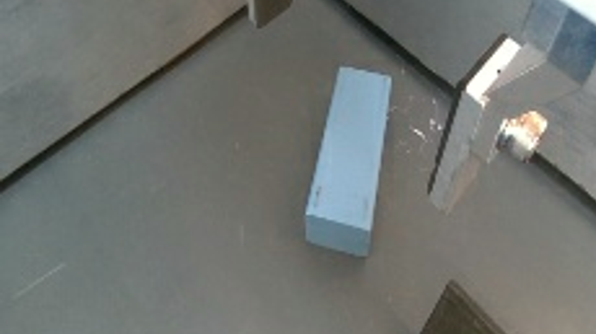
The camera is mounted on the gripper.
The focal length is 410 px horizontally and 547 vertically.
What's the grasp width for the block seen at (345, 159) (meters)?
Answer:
0.04 m
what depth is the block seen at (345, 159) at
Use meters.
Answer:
0.26 m
